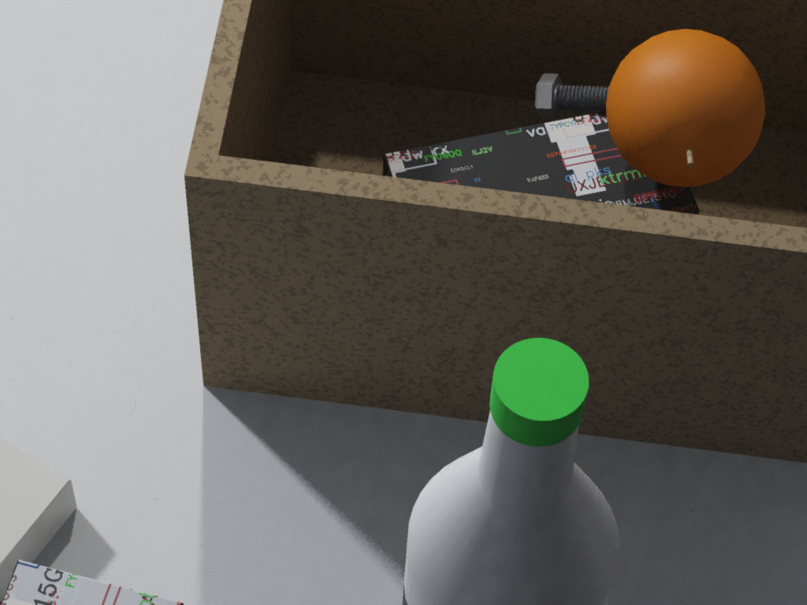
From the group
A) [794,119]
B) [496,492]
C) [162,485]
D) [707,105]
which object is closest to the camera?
[496,492]

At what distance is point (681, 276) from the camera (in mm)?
898

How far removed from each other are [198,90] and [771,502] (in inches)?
14.10

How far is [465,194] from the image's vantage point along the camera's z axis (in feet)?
2.893

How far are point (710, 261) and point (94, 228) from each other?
332 millimetres

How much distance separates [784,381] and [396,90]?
275 millimetres

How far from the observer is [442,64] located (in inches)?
43.40

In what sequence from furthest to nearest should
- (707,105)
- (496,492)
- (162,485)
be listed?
(162,485)
(707,105)
(496,492)

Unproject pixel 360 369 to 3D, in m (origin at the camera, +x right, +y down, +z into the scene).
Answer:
(-0.020, 0.030, 0.995)

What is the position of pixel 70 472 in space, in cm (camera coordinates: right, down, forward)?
(-15.2, 7.8, 100.0)

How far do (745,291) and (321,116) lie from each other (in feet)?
0.952

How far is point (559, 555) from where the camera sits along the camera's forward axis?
74.5cm

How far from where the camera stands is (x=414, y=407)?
3.340ft

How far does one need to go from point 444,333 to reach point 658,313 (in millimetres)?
97

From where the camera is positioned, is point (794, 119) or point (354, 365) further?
point (794, 119)

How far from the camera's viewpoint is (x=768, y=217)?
108.4 centimetres

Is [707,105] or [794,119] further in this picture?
[794,119]

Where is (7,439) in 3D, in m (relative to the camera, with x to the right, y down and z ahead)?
(-0.182, 0.063, 1.008)

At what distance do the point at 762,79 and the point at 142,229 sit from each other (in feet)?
1.030

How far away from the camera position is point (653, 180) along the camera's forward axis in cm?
100.0

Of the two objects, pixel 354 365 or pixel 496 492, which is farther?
pixel 354 365

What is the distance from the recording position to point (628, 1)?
1.044m

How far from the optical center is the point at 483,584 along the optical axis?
2.466 ft
